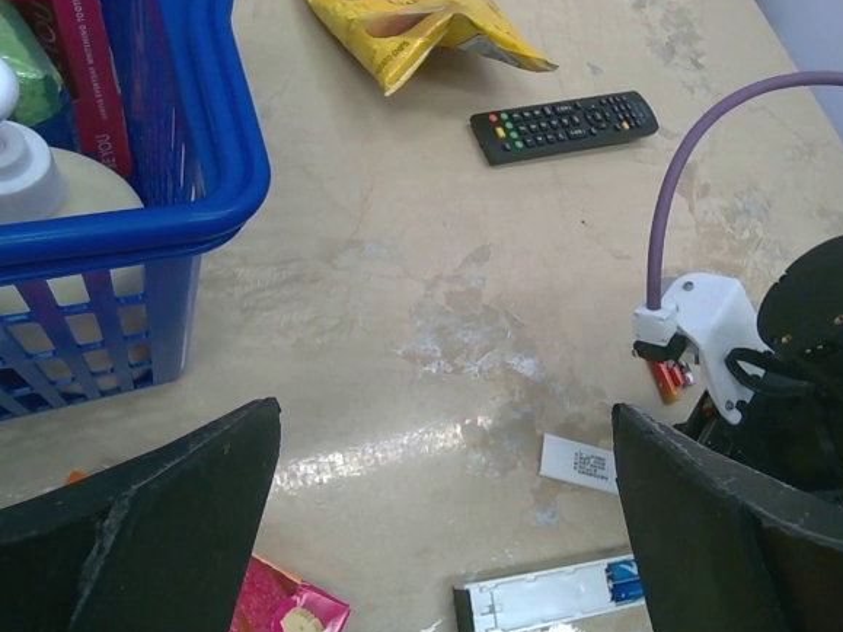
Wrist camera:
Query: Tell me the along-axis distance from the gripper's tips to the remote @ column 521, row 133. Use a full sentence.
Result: For the fingertips to be even with the remote @ column 521, row 133, the arm must advance 35.1 cm.
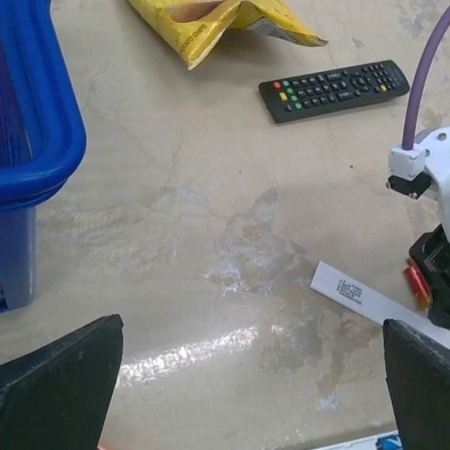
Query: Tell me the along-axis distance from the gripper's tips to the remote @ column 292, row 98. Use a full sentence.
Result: For the fingertips to be even with the remote @ column 292, row 98, the arm must advance 34.4 cm.
